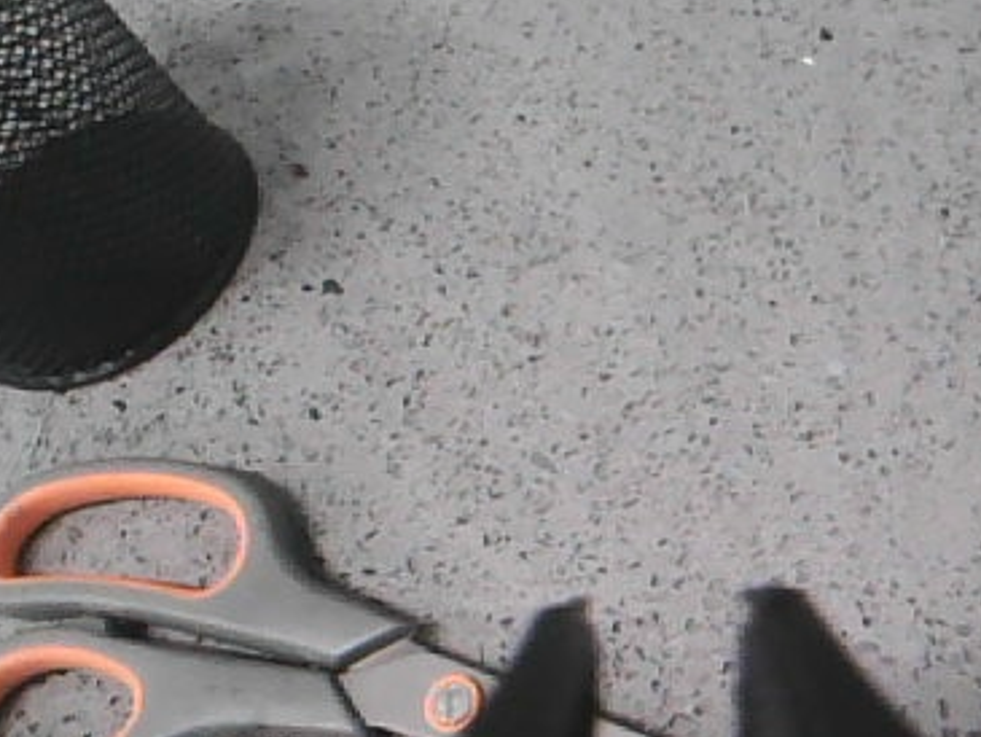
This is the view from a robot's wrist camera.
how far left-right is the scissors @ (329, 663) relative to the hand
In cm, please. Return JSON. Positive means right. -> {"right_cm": -6.4}
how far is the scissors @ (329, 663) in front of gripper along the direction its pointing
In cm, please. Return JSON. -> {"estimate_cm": 11.2}
